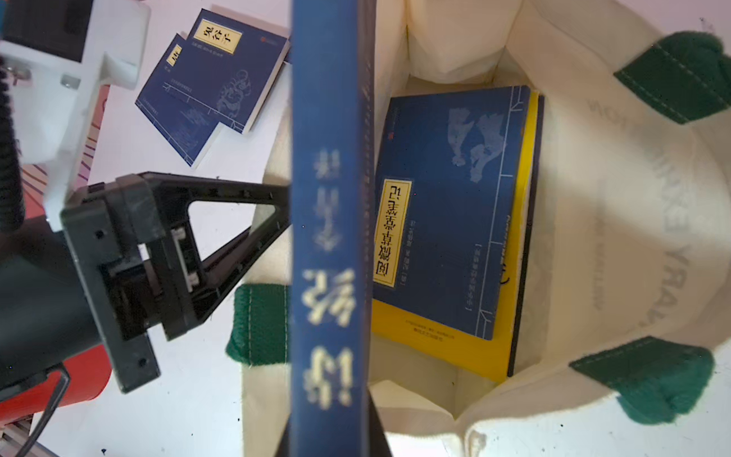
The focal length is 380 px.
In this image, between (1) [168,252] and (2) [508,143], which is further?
(2) [508,143]

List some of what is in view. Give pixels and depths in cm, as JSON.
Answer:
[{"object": "navy book", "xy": [453, 206], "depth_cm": 32.1}, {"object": "yellow book", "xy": [435, 340], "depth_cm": 32.3}]

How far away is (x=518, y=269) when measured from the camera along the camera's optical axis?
307mm

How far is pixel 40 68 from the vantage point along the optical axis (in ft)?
0.453

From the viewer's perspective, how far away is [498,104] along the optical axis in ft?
1.029

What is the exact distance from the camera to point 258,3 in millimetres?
530

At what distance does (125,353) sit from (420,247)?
0.763 ft

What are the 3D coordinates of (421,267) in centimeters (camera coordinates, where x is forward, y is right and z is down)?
(32.9, 4.6, 2.9)

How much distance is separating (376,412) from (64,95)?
161 millimetres

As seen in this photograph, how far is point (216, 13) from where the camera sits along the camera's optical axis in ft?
1.762

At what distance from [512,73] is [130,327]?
1.055 feet

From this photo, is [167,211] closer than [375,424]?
No

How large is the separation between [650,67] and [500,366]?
8.17 inches

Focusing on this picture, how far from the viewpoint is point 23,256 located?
14.3 centimetres

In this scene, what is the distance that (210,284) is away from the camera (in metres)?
0.188

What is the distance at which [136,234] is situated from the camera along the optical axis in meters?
0.152

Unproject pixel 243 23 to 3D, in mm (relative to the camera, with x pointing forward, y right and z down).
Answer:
(511, -178, -276)

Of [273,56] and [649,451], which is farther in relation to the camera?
[273,56]
